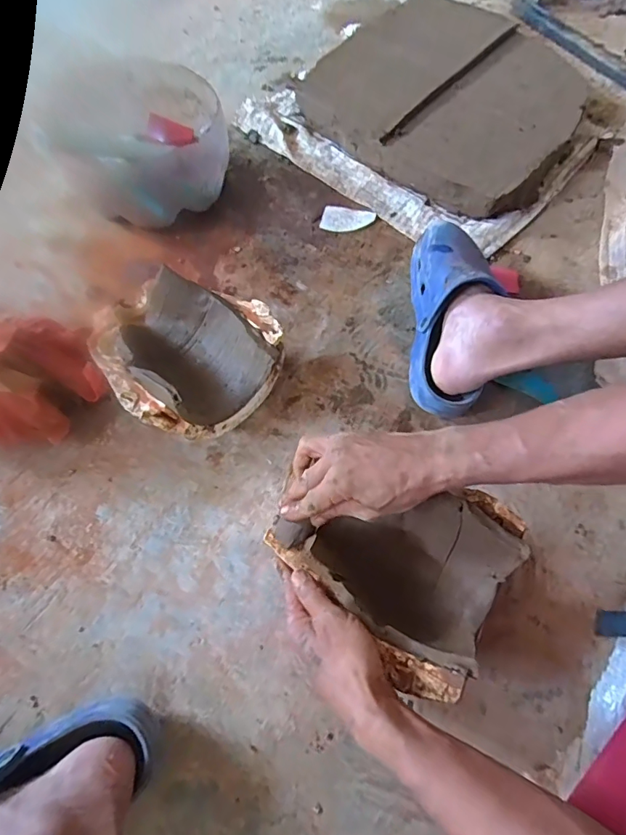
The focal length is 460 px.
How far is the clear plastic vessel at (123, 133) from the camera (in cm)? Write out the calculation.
Edges: (39, 135), (228, 135)
Physical size ≈ 29.3 cm
Size in the image = 228 - 39 = 189 px
Distance from the camera = focal length · physical size / size in the image = 460 · 29.3 / 189 = 71.3 cm
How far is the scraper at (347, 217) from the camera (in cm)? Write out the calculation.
Edges: (321, 215), (374, 222)
Physical size ≈ 8.4 cm
Size in the image = √((374 - 321)² + (222 - 215)²) = 53 px
Distance from the camera = focal length · physical size / size in the image = 460 · 8.4 / 53 = 72.9 cm
